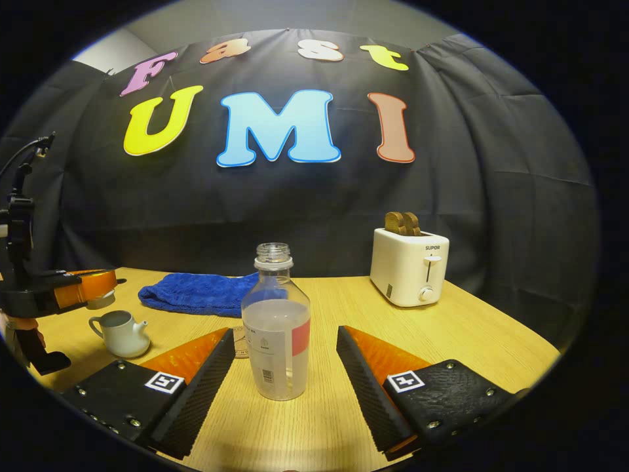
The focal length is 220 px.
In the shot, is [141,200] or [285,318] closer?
[285,318]

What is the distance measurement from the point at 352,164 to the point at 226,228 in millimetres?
432

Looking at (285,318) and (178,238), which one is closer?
(285,318)

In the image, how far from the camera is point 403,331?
1.031ft

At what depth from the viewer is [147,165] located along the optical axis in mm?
515

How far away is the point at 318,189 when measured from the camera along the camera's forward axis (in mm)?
585

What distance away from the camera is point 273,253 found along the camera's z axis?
0.15 metres

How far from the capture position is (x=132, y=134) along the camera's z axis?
18.30 inches

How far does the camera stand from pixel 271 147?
1.814 feet

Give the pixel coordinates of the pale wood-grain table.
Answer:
[475, 340]

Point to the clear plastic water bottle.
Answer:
[276,328]

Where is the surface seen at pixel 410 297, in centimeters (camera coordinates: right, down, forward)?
(20.2, 14.0, 38.6)

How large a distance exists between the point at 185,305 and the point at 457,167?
0.96m

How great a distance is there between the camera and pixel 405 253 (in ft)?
1.25

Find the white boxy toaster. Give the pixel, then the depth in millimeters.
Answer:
[409,267], 379 millimeters

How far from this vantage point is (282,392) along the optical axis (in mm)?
158

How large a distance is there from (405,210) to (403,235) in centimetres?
21.3

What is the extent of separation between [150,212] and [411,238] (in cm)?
76.5

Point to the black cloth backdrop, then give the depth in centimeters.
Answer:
(232,196), 56.3 centimeters

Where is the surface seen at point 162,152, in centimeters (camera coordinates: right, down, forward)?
(-49.8, -33.0, 51.5)
